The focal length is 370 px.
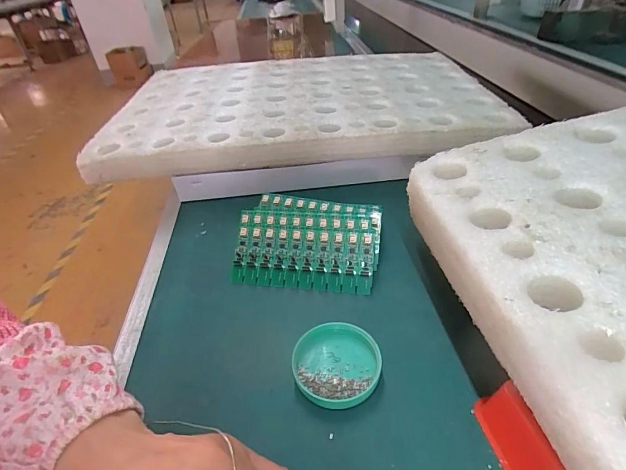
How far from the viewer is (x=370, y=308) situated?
335 mm

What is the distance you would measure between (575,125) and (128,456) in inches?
15.69

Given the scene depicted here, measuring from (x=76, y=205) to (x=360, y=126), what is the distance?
6.827 ft

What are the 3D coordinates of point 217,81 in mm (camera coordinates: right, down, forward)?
(-163, -263, 639)

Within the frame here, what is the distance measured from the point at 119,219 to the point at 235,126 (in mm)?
1471

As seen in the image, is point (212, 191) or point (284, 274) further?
point (212, 191)

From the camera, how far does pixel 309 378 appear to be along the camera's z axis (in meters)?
0.278

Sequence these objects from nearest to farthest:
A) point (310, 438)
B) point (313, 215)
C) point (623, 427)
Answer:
point (623, 427) < point (310, 438) < point (313, 215)

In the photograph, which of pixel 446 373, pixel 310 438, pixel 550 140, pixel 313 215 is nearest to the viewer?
pixel 310 438

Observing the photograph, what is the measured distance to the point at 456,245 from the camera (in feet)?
0.802

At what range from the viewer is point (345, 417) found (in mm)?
260

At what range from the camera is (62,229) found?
1.872 metres

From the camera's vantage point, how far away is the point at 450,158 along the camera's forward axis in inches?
12.44

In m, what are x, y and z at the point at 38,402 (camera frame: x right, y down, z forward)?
(-0.165, 0.100, 0.224)

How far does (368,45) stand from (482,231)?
44.46 inches

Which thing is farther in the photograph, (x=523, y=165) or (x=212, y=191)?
(x=212, y=191)

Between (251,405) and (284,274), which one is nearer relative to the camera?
(251,405)

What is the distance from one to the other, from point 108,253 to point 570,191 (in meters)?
1.827

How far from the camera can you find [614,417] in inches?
5.91

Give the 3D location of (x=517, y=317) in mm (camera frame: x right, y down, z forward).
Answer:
(105, 42, 192)

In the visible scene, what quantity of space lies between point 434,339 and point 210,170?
32.0cm

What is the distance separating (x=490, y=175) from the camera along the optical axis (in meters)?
0.286

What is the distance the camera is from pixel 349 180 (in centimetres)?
48.4
